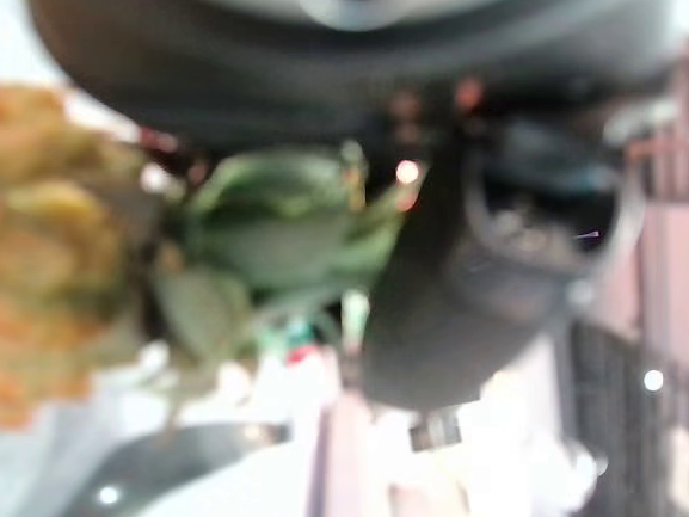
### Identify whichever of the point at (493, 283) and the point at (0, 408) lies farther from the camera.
the point at (0, 408)

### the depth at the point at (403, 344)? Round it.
Roughly 3 in from the viewpoint.

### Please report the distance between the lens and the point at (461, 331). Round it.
Close to 3 in.

